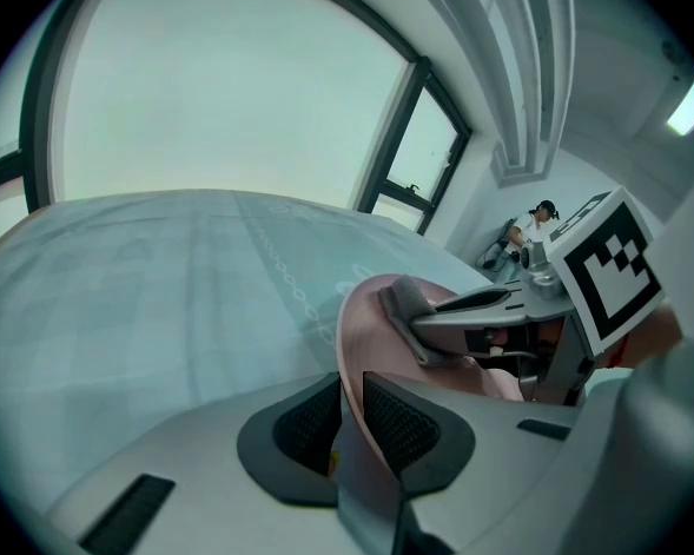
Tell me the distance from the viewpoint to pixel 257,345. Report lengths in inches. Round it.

5in.

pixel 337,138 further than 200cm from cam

No.

